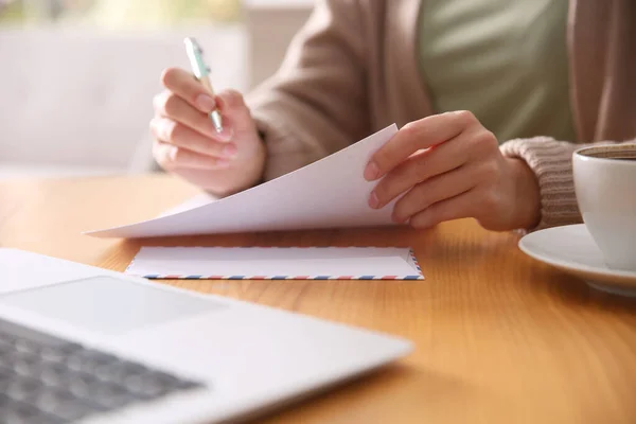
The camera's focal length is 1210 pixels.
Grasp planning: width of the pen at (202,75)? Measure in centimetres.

roughly 1.2 cm

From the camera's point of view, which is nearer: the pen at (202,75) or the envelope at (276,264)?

The envelope is closest.

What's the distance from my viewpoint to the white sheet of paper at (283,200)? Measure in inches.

I'd estimate 38.3 in.

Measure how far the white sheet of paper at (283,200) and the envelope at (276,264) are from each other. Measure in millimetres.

I'd say 73 mm.

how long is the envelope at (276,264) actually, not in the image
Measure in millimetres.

Maybe 217 mm.

